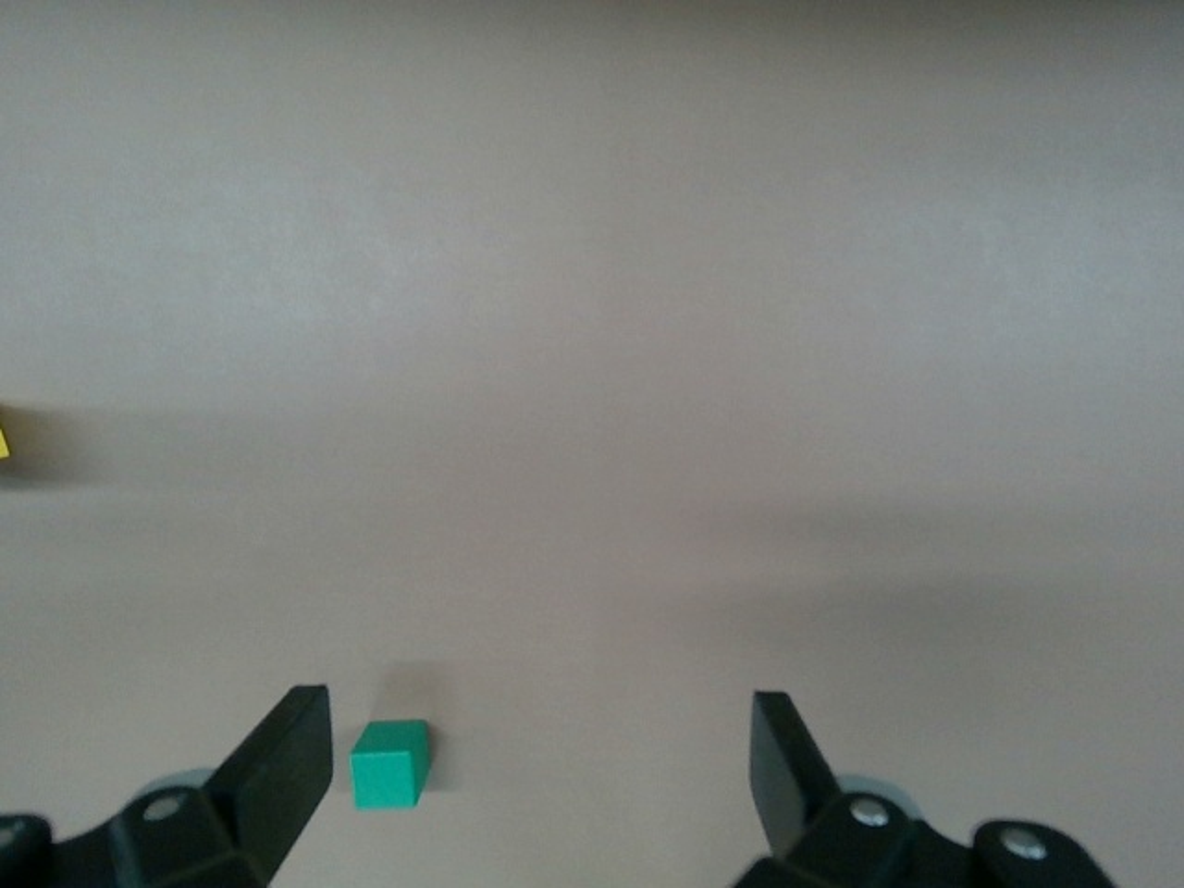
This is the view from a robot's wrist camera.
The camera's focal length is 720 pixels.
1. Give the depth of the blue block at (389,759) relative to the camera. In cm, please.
55.7 centimetres
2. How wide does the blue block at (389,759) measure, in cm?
6.0 centimetres
